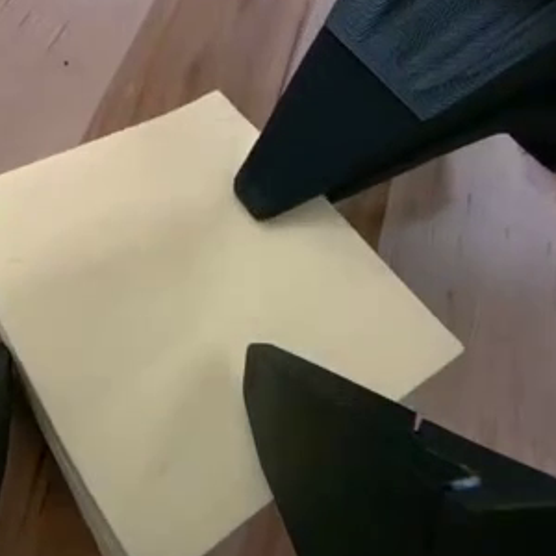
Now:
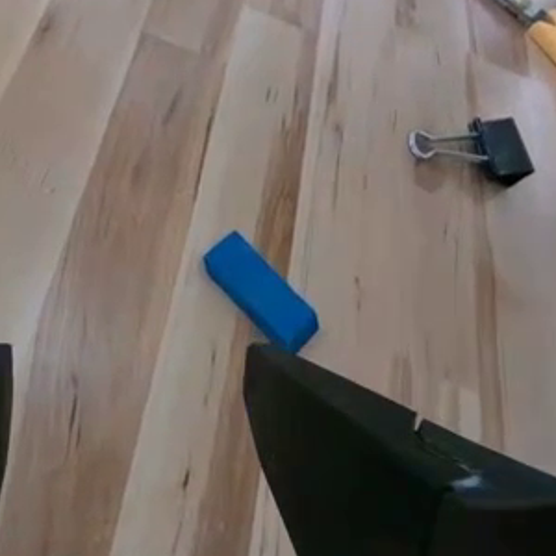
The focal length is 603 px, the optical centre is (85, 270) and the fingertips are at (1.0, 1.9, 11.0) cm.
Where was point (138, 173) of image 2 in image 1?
[195, 73]
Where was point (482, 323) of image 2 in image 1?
out of view
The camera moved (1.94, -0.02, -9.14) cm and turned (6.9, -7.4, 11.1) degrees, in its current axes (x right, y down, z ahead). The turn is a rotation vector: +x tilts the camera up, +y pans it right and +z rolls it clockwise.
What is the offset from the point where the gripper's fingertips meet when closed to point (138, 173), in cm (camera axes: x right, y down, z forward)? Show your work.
Same point in image 1: (195, 73)
Lens distortion: small
With the camera's turn undone = (195, 73) rotated by (-6.9, 7.4, -11.1) degrees = (239, 121)
Shift in x = 239 − 138 = 101 px
Pixels from centre = 239 − 85 = 154 px
Depth = (focal length × move right − pixels from centre × move ahead) / shift = (603 × 1.94 − 154 × (-9.14)) / 101 = (1169.82 − (-1407.56)) / 101 = 2577.38 / 101 = 25.5 cm
Right of the camera = (x − centre x) × depth / focal length = (138 − 85) × 25.5 / 603 = 2.2 cm
Down from the camera = (y − centre y) × depth / focal length = (173 − 270) × 25.5 / 603 = -4.1 cm
Offset = (right, down, depth) − fingertips = (2.2, -4.1, 25.5) − (1.0, 1.9, 11.0) = (1.2, -6.0, 14.5) cm
If I closed now, would that point be between the fingertips? no
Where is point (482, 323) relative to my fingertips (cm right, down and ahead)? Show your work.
Same point in image 1: out of view, so can't triangulate
Depth by eye ≈ 26.7 cm
Right of the camera ≈ 17.8 cm
Down from the camera ≈ 2.4 cm
Offset = (right, down, depth) − fingertips = (17.8, 2.4, 26.7) − (1.0, 1.9, 11.0) = (16.8, 0.5, 15.7) cm
If I closed now, would that point be between the fingertips? no
